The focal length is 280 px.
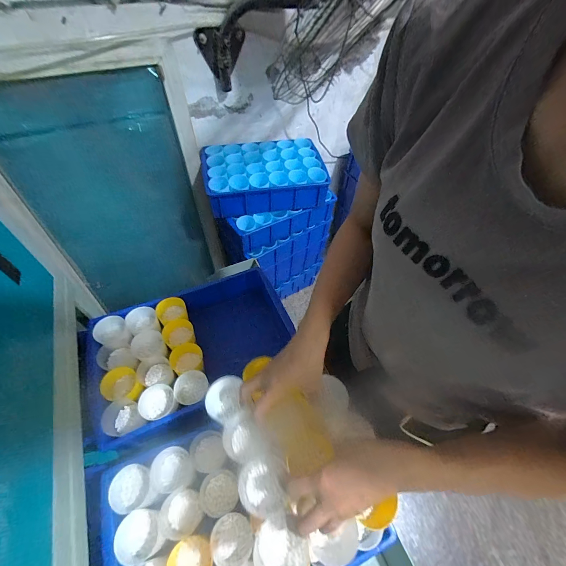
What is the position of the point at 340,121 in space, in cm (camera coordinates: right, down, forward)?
(23.5, -66.5, 116.6)

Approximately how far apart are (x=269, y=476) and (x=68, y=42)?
1026 mm

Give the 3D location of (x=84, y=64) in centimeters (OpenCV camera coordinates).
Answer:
(-50.1, -55.3, 71.4)

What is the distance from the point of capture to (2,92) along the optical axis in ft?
2.34

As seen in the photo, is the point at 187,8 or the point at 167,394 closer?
the point at 167,394

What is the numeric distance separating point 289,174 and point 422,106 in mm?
715

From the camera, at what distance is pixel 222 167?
89.9 cm

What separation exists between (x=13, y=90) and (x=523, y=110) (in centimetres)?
107.3

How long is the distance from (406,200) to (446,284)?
76 millimetres

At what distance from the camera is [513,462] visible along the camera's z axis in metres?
0.27

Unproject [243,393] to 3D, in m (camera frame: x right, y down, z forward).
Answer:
(-0.056, 0.156, 0.398)

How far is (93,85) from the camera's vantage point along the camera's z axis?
74.2cm

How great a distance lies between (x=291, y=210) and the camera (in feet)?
3.14

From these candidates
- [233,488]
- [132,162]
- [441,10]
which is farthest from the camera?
[132,162]

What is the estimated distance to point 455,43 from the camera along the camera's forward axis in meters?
0.20

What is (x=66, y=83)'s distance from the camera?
737mm

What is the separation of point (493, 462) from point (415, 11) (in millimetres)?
399

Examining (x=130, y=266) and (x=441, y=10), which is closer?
(x=441, y=10)

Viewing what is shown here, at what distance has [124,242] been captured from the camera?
101.7 centimetres

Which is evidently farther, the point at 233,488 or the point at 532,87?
the point at 233,488

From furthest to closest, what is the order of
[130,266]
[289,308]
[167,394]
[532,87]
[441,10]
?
1. [289,308]
2. [130,266]
3. [167,394]
4. [441,10]
5. [532,87]

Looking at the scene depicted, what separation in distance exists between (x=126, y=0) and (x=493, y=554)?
78.32 inches

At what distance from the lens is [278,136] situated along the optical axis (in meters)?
1.08
